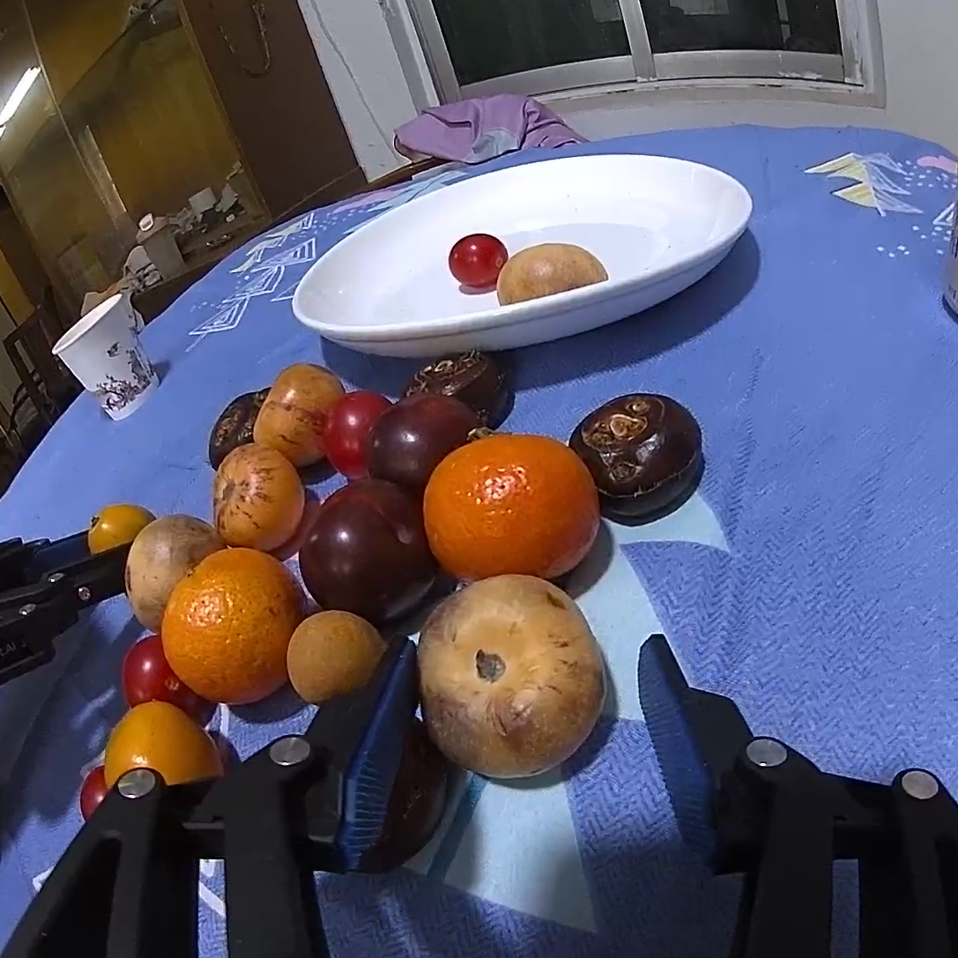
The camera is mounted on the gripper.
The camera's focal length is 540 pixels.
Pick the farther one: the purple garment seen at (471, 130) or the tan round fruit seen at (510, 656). The purple garment.
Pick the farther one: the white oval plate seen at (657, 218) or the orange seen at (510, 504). The white oval plate.
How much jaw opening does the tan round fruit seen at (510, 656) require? Roughly 3.9 centimetres.
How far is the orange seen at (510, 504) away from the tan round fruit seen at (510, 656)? Roughly 3.6 centimetres.
